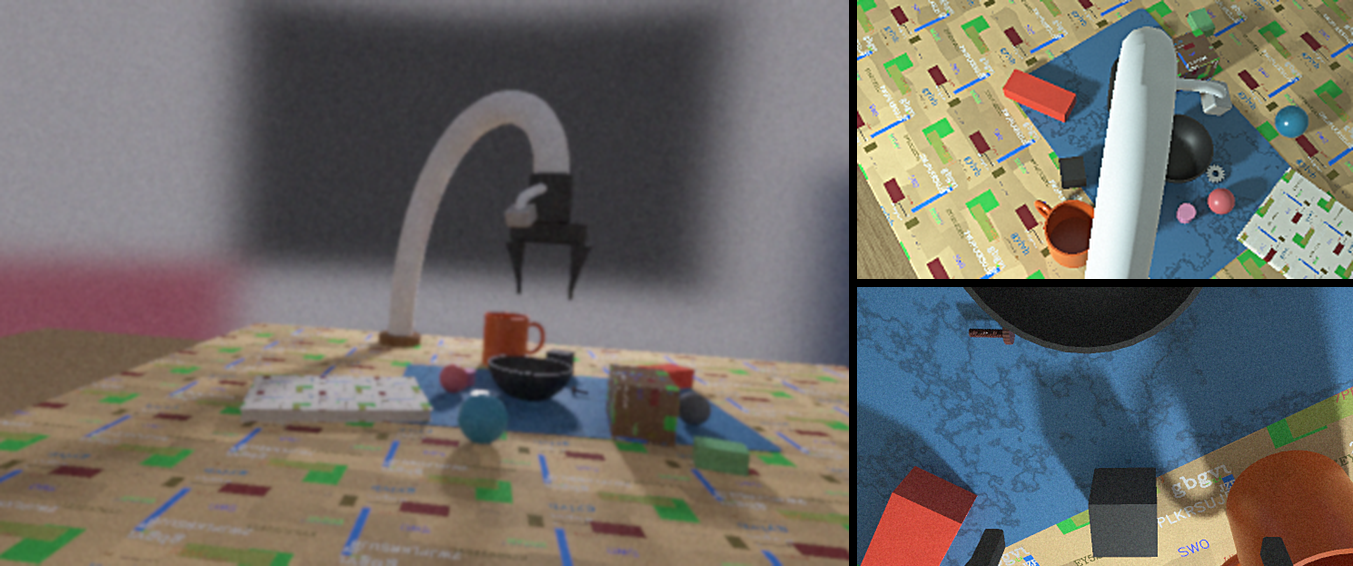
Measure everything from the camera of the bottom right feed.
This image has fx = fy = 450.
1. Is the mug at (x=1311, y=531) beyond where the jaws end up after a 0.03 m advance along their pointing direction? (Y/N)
Y.
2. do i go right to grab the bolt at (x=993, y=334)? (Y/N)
N.
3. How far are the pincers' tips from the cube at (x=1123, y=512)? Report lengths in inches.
roughly 4.7 in
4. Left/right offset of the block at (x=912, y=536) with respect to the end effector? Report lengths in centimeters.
That's 14.2 cm to the left.
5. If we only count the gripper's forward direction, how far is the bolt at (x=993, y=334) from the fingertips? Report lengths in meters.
0.131 m.
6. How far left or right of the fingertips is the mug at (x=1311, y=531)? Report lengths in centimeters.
8.8 cm to the right, roughly.
